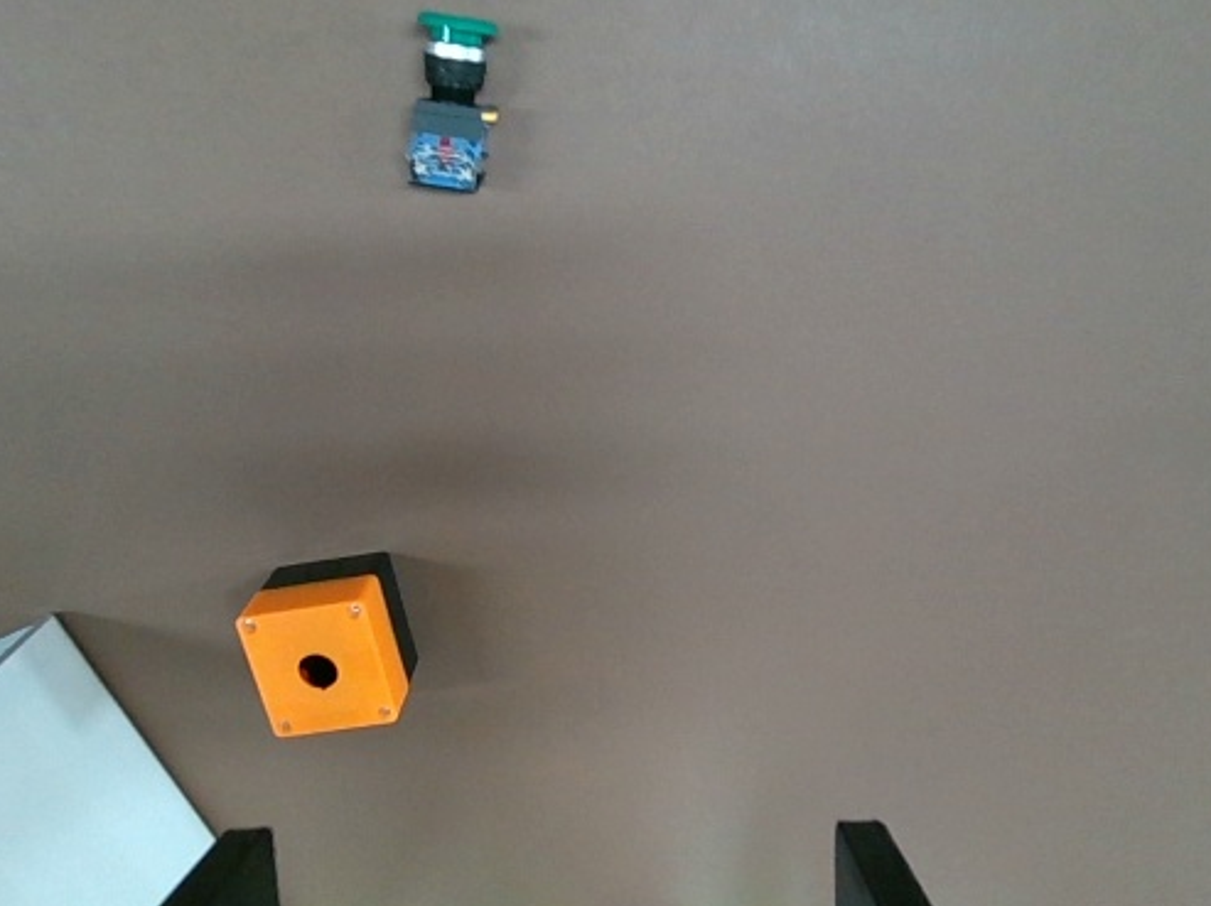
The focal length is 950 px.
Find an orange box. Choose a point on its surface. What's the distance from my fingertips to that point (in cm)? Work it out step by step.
Where the fingertips would meet: at (557, 840), depth: about 16.4 cm
Orange box: at (327, 637), depth: about 50.9 cm
Forward = object depth - fingertip depth = 50.9 - 16.4 = 34.5 cm
Right of the fingertips: about -14.6 cm
Down from the fingertips: about 1.7 cm
Distance = sqrt(forward^2 + right^2 + down^2) = sqrt(34.5^2 + (-14.6)^2 + 1.7^2) = 37.5 cm
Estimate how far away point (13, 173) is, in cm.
48.2
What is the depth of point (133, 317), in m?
0.51
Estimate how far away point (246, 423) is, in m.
0.53
